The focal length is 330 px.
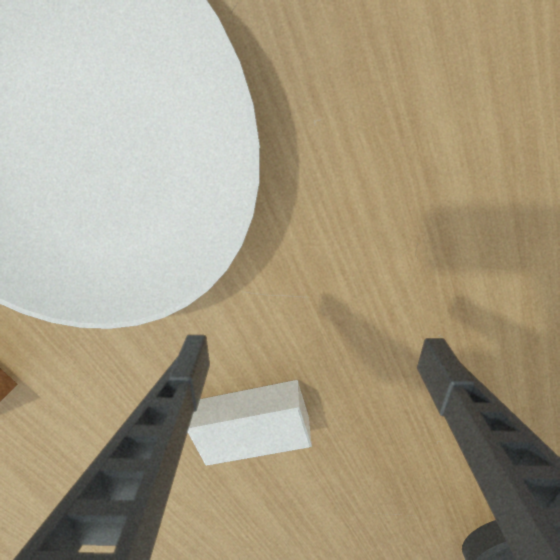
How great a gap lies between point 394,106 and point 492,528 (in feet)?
1.19

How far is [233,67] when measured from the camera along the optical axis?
121 mm

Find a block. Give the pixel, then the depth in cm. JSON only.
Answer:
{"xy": [251, 423], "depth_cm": 20.8}

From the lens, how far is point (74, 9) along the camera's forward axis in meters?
0.13

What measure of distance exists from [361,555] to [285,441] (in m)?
0.21

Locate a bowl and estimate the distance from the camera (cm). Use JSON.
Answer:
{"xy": [120, 158], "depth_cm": 16.1}

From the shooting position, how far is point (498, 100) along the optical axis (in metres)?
0.15

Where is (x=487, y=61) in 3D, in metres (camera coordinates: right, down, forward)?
(0.093, -0.098, 0.147)

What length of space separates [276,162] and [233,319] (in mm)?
97

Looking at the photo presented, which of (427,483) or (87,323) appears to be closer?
(87,323)

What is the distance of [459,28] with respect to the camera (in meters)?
0.14

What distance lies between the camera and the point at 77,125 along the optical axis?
6.08 inches

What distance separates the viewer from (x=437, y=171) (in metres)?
0.17

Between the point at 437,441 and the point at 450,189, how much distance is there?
0.19m

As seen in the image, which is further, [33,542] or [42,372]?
[42,372]

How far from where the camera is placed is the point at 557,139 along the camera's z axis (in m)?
0.16

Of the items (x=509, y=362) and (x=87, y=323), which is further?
(x=509, y=362)

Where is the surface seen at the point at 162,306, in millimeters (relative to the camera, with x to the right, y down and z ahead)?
(-60, 14, 168)

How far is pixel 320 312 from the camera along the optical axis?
0.668 feet
